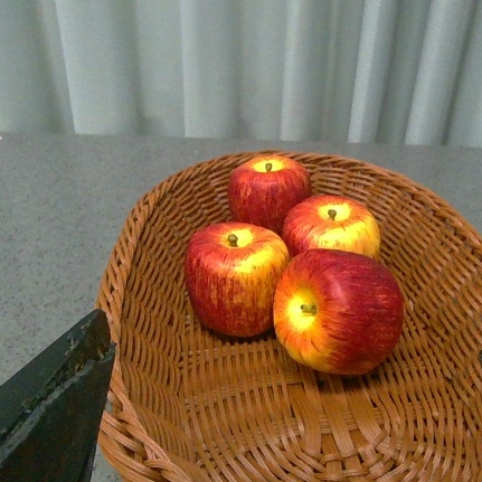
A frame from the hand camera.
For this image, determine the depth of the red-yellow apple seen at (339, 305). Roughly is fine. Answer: ~9 in
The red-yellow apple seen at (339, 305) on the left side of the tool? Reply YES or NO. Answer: NO
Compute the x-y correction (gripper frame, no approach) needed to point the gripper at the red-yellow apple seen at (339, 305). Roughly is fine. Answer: 1 in to the right / 3 in down
